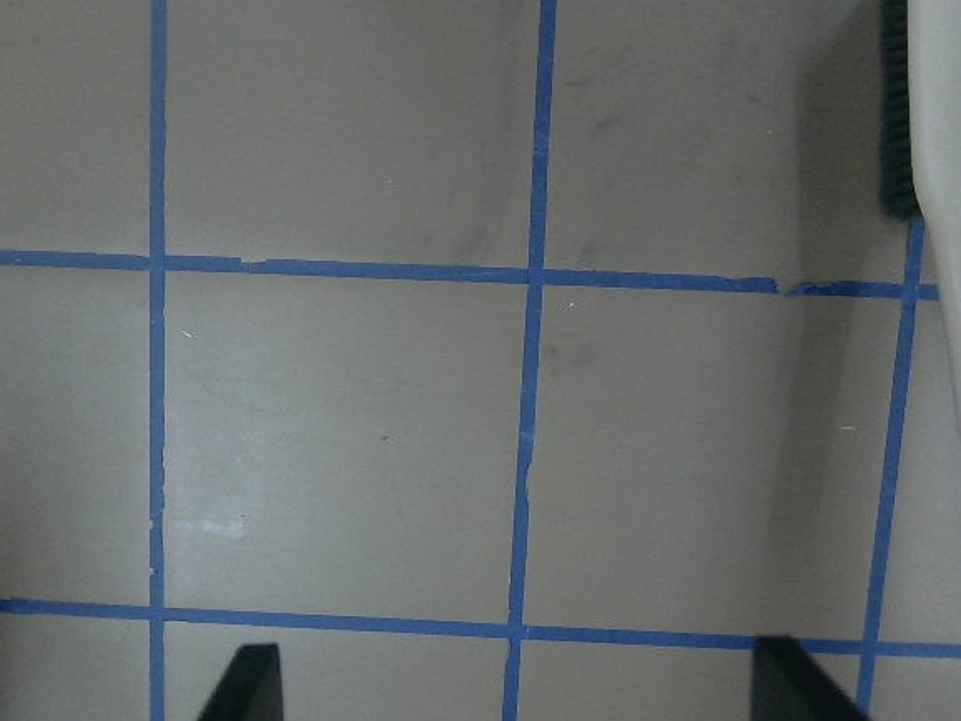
<question>Sideways move to line up with the brush handle, please. Measure in cm. Roughly is fine. Number only. Positive means right.</question>
<answer>25</answer>
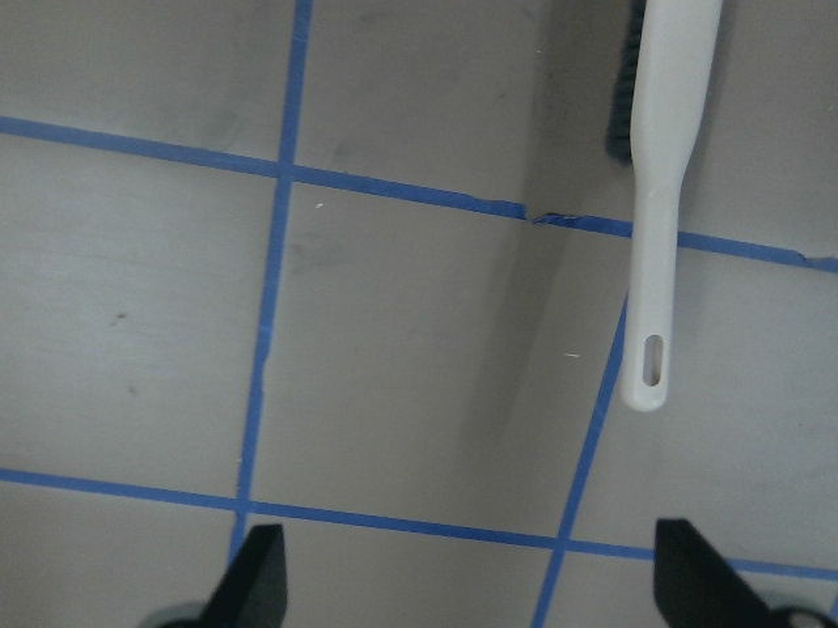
<question>Sideways move to line up with the brush handle, please. Measure in cm. Roughly is fine. Number only. Count right as positive.</question>
<answer>12</answer>
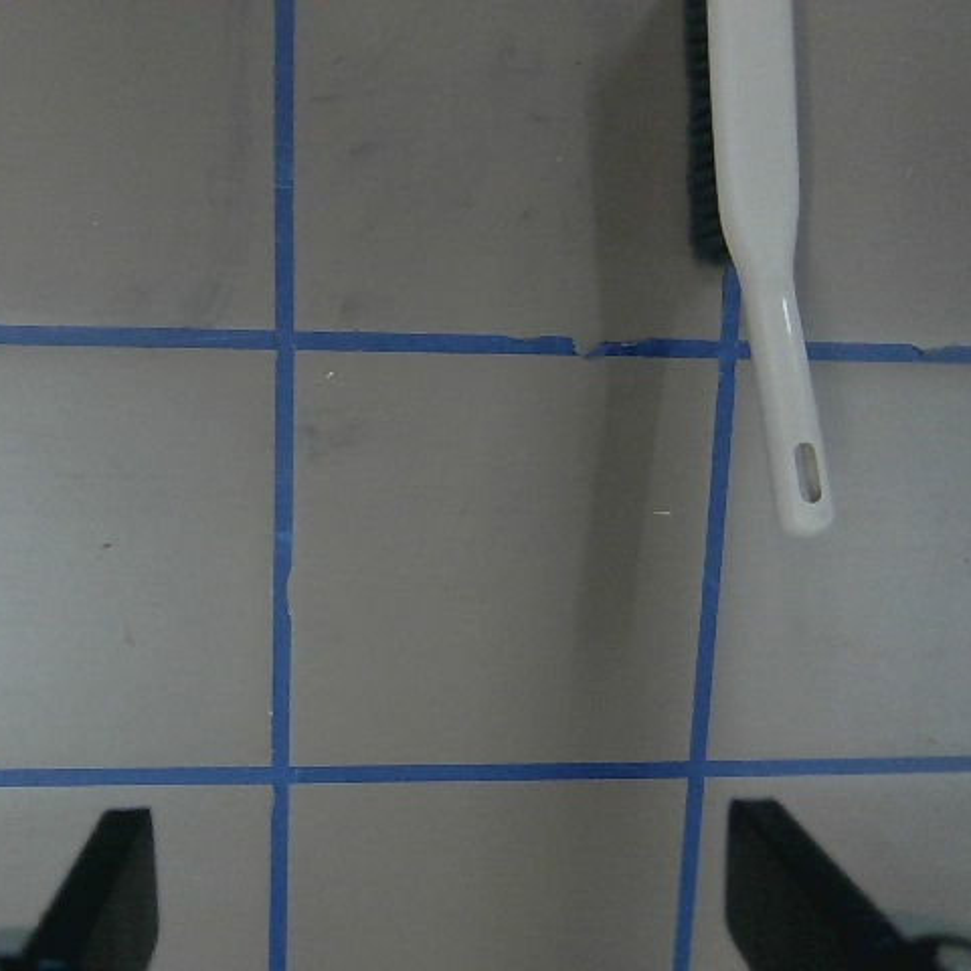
<question>Sideways move to line up with the brush handle @ <751, 31>, please. Measure in cm. Roughly is fine. Number only. Count right as positive.</question>
<answer>16</answer>
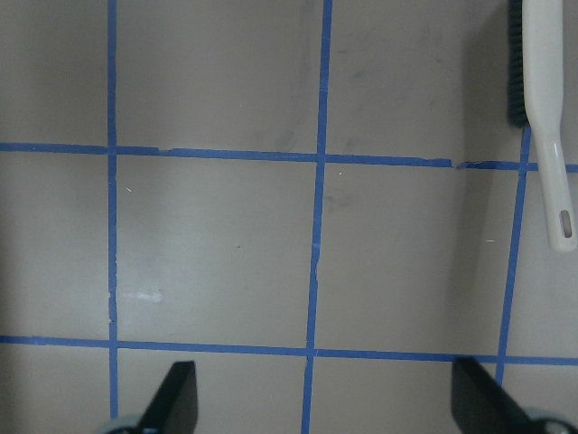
<question>Sideways move to line up with the brush handle @ <543, 38>, please. Measure in cm. Roughly is fine. Number only. Use signs: + is right.</question>
<answer>24</answer>
